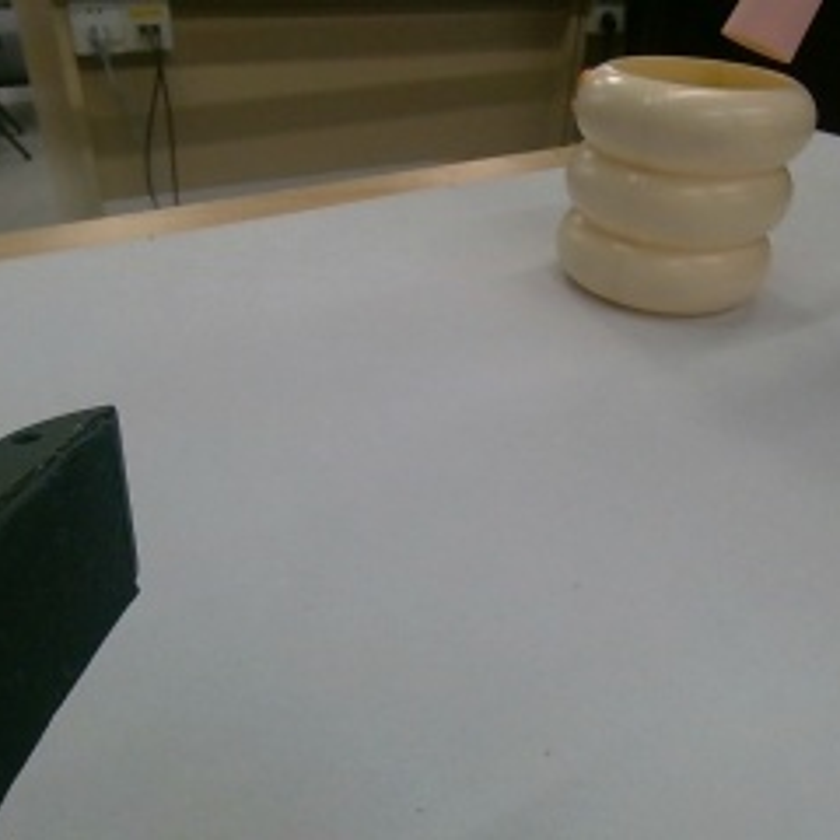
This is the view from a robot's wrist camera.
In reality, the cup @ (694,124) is 10 centimeters wide.
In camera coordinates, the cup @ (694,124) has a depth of 31 centimeters.
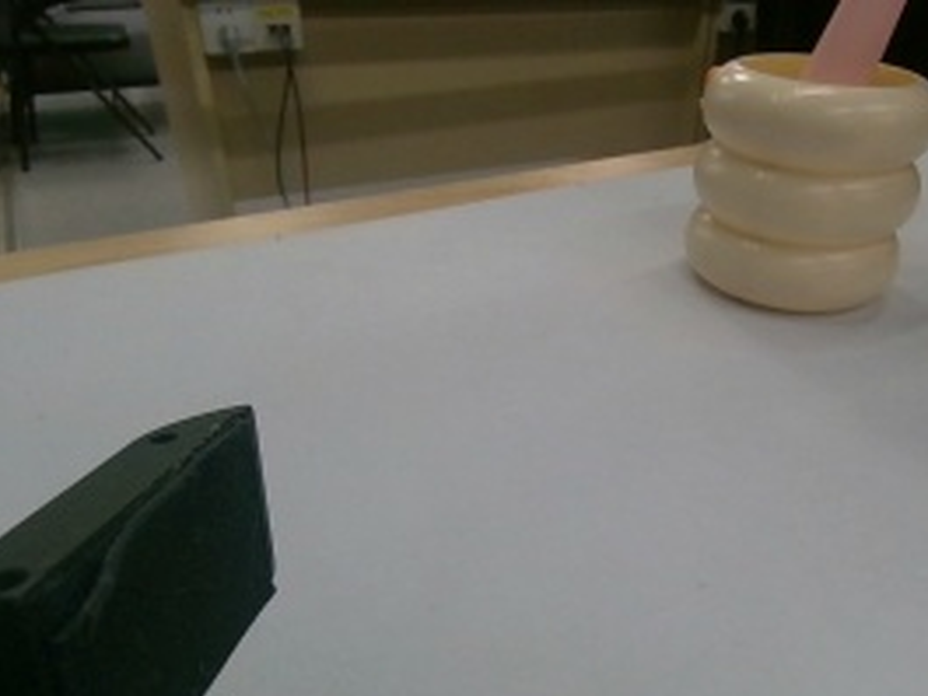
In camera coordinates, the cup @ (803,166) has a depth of 32 centimeters.
